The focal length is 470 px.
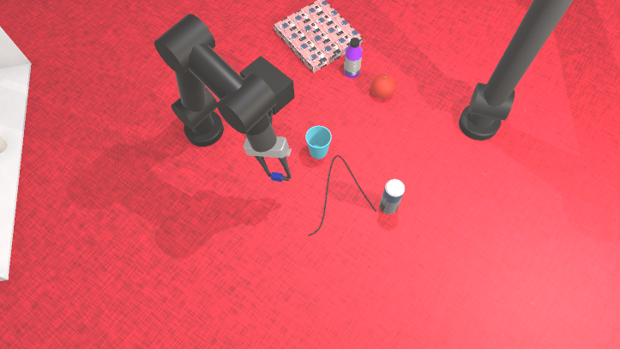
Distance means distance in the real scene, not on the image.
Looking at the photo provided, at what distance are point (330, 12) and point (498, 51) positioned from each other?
596 millimetres

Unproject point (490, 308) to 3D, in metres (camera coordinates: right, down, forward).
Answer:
(0.481, 0.357, 1.254)

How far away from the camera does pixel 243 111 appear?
3.383 feet

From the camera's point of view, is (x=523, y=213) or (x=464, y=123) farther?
(x=464, y=123)

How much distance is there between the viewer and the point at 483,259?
1.314 meters

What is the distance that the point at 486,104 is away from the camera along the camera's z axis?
1.360 metres

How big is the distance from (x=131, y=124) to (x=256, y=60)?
1.537 ft

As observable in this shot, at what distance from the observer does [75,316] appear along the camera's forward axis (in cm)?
125.5

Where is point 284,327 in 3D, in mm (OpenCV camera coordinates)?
(-70, 410, 1237)

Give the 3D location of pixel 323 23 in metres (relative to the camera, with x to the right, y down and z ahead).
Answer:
(0.047, -0.534, 1.670)

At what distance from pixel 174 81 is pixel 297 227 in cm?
69.6

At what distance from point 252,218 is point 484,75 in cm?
91.0

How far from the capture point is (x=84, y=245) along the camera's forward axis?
4.421 feet

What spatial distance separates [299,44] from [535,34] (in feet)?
2.577

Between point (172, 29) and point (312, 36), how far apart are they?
695mm

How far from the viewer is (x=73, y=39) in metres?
1.707

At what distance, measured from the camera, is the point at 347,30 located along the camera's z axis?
1.653 m

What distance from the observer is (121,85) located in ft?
5.278

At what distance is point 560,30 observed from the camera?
1.675 m
